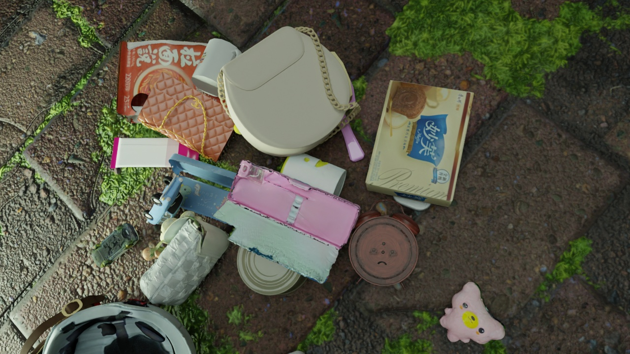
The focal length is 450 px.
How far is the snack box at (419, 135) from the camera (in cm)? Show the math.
Edge pixels: (430, 85), (407, 198)
Physical size: about 20.8 cm
Size in pixels = sqrt((430 - 407)^2 + (198 - 85)^2) = 115 px
Depth = focal length * physical size / size in pixels = 450 * 20.8 / 115 = 81.4 cm
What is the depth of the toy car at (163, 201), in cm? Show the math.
Edge pixels: (143, 214), (183, 181)
Physical size: about 9.8 cm
Size in pixels = sqrt((183 - 143)^2 + (214 - 181)^2) = 52 px
Depth = focal length * physical size / size in pixels = 450 * 9.8 / 52 = 84.8 cm
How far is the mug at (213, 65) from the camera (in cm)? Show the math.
Edge pixels: (228, 41), (201, 91)
Physical size: about 11.4 cm
Size in pixels = sqrt((228 - 201)^2 + (91 - 41)^2) = 57 px
Depth = focal length * physical size / size in pixels = 450 * 11.4 / 57 = 90.0 cm
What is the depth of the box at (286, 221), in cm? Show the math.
Edge pixels: (230, 189), (346, 243)
Physical size: about 22.2 cm
Size in pixels = sqrt((346 - 230)^2 + (243 - 189)^2) = 128 px
Depth = focal length * physical size / size in pixels = 450 * 22.2 / 128 = 78.0 cm
